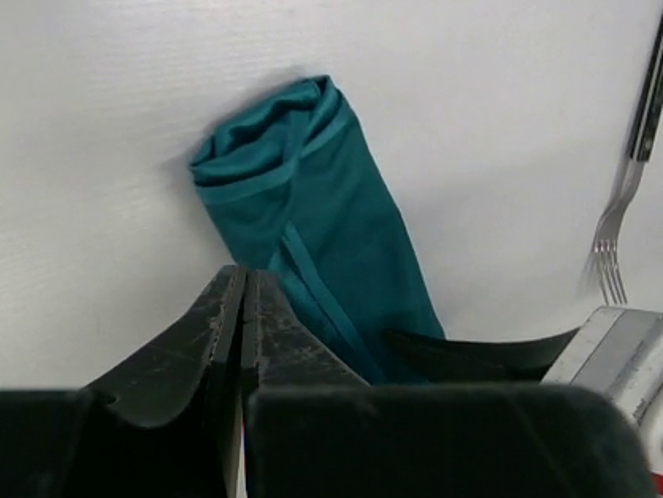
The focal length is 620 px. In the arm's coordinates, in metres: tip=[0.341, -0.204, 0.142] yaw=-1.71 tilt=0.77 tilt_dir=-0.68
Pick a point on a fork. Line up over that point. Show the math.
Fork: pixel (659, 73)
Spot straight below the gripper: (117, 181)
Gap right in the picture ≈ 0.351 m
Gap up in the picture ≈ 0.040 m
Picture right, in the arm's axes = (cos(yaw), sin(yaw)) = (cos(-1.71), sin(-1.71)) = (-0.139, -0.990)
Picture up, in the arm's axes = (-sin(yaw), cos(yaw)) = (0.990, -0.139)
Move = gap right × picture right + gap up × picture up = 0.351 × (-0.139, -0.990) + 0.040 × (0.990, -0.139) = (-0.009, -0.353) m
Goal = tip + move = (0.341, -0.204) + (-0.009, -0.353) = (0.332, -0.557) m
Distance to move = √((-0.009)² + (-0.353)²) = 0.353 m
Lined up before moving (within 0.02 m)? 0.353 ≥ 0.02, so no
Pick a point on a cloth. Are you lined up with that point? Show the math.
Cloth: pixel (292, 192)
Spot straight below the gripper: (117, 181)
Gap right in the picture ≈ 0.074 m
Gap up in the picture ≈ -0.009 m
Picture right, in the arm's axes = (cos(yaw), sin(yaw)) = (cos(-1.71), sin(-1.71)) = (-0.139, -0.990)
Picture up, in the arm's axes = (-sin(yaw), cos(yaw)) = (0.990, -0.139)
Move = gap right × picture right + gap up × picture up = 0.074 × (-0.139, -0.990) + (-0.009) × (0.990, -0.139) = (-0.019, -0.072) m
Goal = tip + move = (0.341, -0.204) + (-0.019, -0.072) = (0.322, -0.276) m
Distance to move = √((-0.019)² + (-0.072)²) = 0.074 m
Lined up (within 0.02 m)? 0.074 ≥ 0.02, so no
